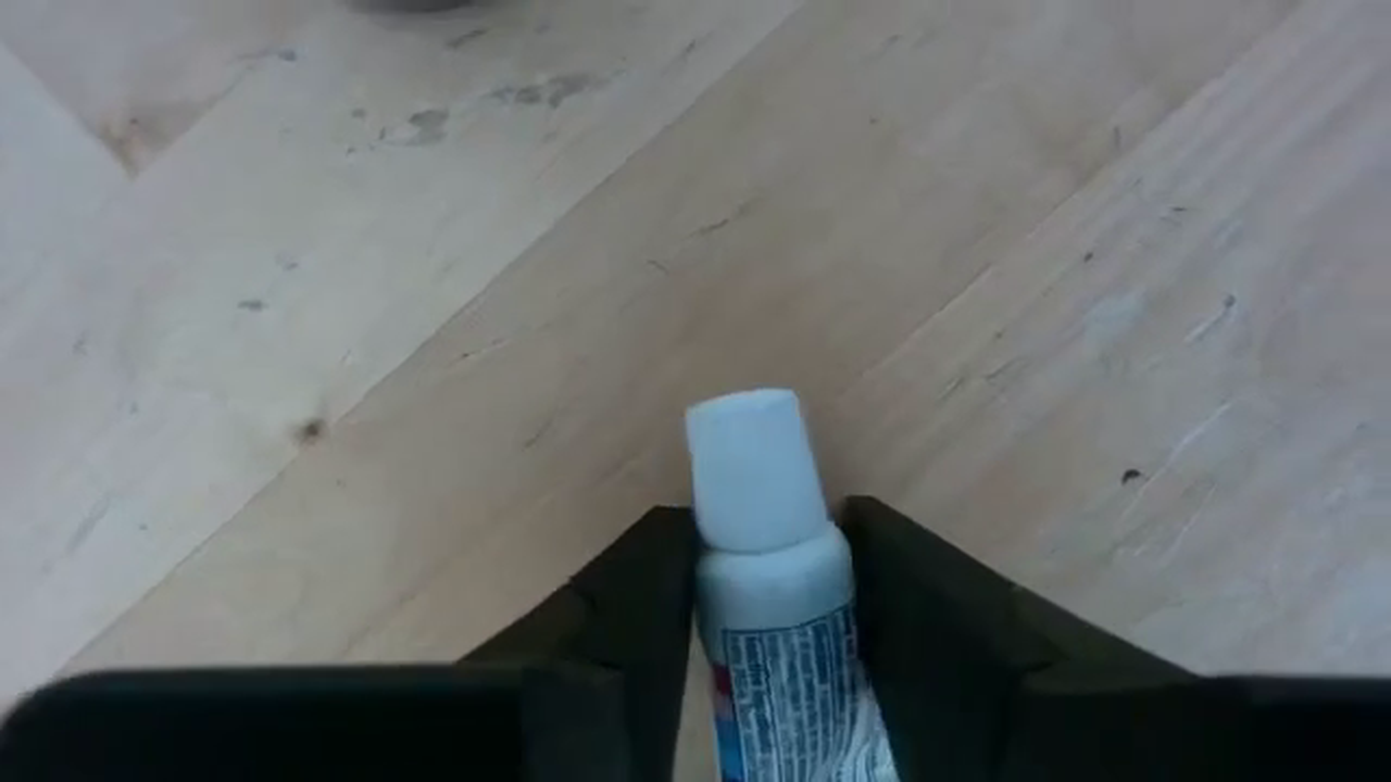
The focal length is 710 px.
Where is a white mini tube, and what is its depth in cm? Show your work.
Location: (798, 726)
Opposite edges: (697, 605), (852, 580)
Span in pixels = √((852 − 697)² + (605 − 580)²) = 157 px
Actual span ≈ 2.0 cm
Distance = focal length × actual span / span in pixels = 710 × 2.0 / 157 = 9.0 cm
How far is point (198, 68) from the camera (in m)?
0.106
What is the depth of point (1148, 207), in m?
0.104
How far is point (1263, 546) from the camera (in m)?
0.109
